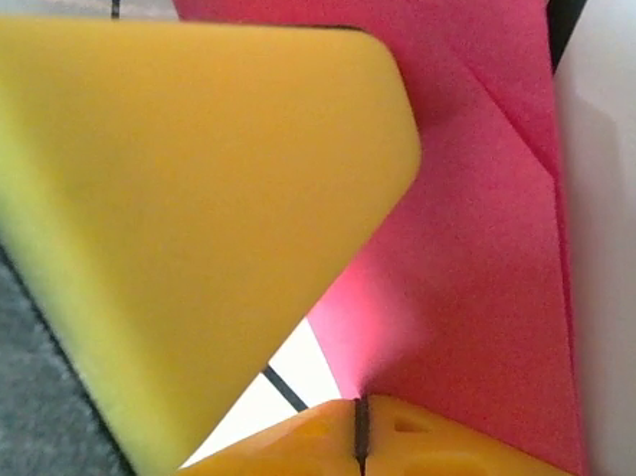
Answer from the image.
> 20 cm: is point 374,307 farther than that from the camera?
no
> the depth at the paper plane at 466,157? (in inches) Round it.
The paper plane at 466,157 sits about 3 in away.
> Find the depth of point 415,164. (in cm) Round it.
Somewhere near 7 cm.
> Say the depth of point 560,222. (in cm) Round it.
The camera is 6 cm from point 560,222.
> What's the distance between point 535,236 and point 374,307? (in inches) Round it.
Roughly 1 in.
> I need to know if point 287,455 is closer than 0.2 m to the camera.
yes
